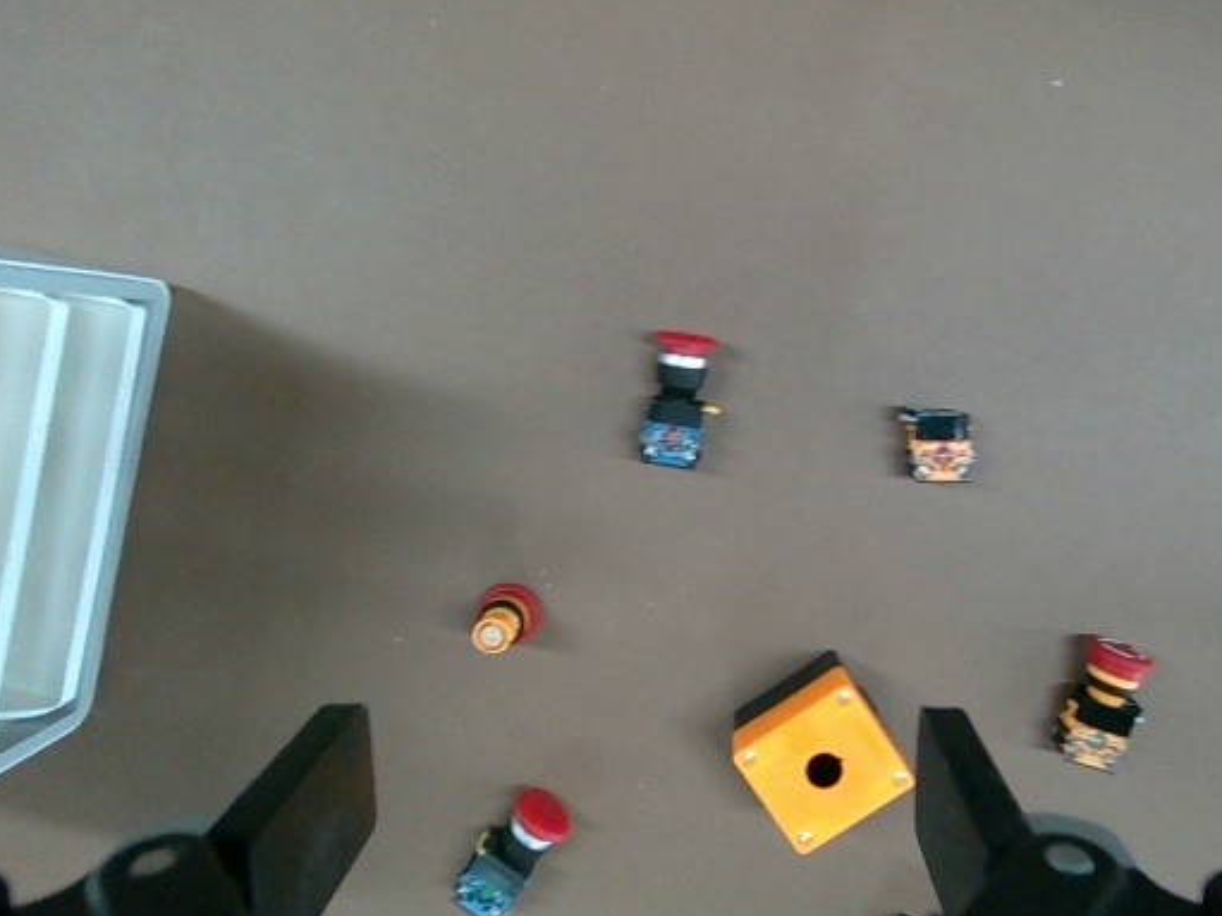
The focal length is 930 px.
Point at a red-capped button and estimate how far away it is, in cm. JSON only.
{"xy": [541, 816], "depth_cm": 56.4}
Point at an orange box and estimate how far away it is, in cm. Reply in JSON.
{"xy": [814, 747], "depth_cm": 52.1}
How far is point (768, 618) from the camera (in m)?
0.579
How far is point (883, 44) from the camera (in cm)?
55.1
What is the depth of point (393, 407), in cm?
56.8
